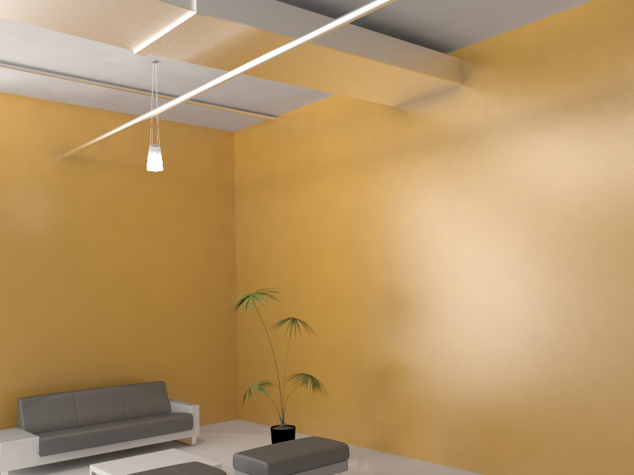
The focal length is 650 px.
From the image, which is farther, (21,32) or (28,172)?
(28,172)

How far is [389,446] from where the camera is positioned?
25.1 feet

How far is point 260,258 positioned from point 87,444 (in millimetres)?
3569

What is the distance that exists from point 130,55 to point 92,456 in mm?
4754

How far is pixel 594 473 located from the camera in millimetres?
5836

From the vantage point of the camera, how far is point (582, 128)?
601cm

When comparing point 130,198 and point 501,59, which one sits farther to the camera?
point 130,198

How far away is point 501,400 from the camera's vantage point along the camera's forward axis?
21.5 feet

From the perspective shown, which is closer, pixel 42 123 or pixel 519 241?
pixel 519 241

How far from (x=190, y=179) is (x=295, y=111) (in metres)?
1.94

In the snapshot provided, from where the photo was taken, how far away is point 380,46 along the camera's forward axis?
6.17 metres

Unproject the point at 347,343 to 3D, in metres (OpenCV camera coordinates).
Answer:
(0.39, 1.34, 8.22)

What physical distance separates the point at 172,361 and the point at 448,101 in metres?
5.25

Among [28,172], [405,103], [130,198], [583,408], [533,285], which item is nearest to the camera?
[583,408]

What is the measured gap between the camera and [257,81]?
793 cm

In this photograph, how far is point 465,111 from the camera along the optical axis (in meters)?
6.99

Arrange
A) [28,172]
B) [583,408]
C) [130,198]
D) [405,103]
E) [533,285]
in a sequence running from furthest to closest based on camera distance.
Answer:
[130,198], [28,172], [405,103], [533,285], [583,408]

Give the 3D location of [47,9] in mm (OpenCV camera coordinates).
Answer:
(-1988, -1684, 4706)

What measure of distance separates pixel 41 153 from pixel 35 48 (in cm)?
195

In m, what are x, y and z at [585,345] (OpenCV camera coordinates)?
(2.43, 0.98, 5.93)

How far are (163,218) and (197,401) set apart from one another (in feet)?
8.92

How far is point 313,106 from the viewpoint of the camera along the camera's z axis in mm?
8873

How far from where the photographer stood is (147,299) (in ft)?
29.8
